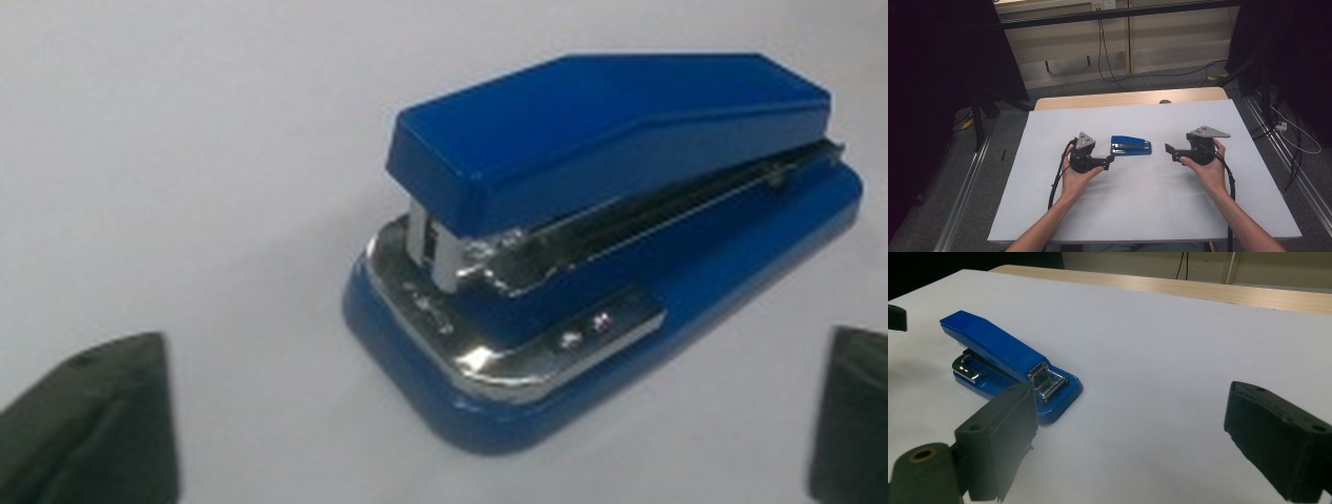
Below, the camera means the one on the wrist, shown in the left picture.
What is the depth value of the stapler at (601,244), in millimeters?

159 mm

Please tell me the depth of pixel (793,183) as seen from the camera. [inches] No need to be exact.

8 in

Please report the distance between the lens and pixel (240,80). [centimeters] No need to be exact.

24 cm

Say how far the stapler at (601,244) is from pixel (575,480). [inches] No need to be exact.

2 in

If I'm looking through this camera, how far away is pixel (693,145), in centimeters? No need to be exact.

16 cm

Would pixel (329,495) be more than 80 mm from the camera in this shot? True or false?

true

